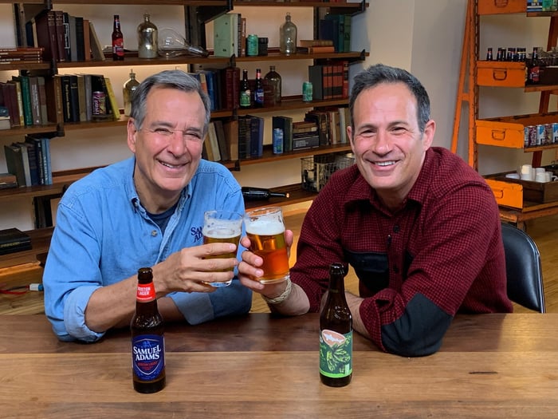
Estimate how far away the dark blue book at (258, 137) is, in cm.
494.1
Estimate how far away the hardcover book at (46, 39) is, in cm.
392.8
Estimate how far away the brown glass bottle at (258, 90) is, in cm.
490.2
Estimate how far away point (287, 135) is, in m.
5.102
